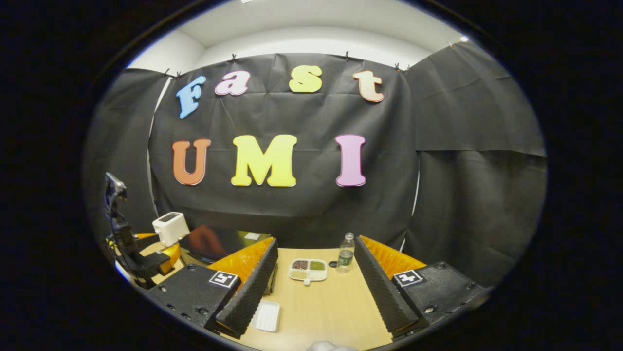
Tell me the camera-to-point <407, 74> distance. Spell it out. seventy-two centimetres
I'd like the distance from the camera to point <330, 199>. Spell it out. eighty centimetres
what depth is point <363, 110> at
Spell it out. seventy-seven centimetres
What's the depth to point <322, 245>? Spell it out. eighty-three centimetres
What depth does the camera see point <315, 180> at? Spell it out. seventy-nine centimetres
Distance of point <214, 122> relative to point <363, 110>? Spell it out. eighty-four centimetres
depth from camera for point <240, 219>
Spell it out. seventy-five centimetres
